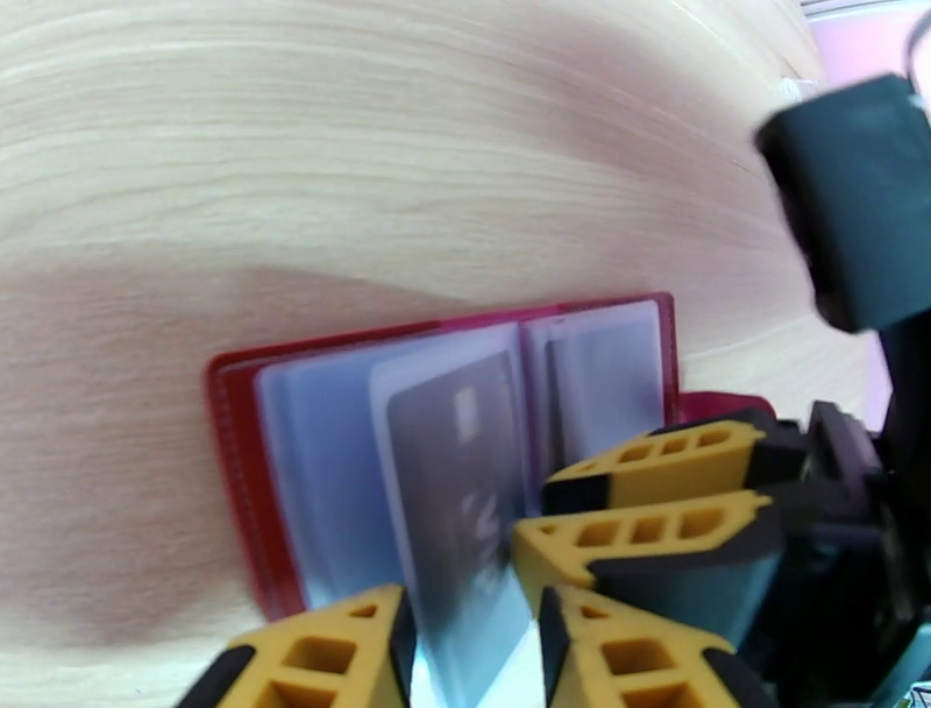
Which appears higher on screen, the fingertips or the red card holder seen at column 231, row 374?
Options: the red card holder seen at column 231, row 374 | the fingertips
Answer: the red card holder seen at column 231, row 374
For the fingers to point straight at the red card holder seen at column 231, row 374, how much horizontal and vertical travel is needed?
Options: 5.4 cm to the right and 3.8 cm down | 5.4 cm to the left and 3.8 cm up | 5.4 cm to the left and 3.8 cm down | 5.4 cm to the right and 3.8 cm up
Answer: 5.4 cm to the left and 3.8 cm up
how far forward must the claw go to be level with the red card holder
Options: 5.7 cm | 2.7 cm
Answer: 2.7 cm
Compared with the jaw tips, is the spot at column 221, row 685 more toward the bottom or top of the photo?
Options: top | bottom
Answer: bottom
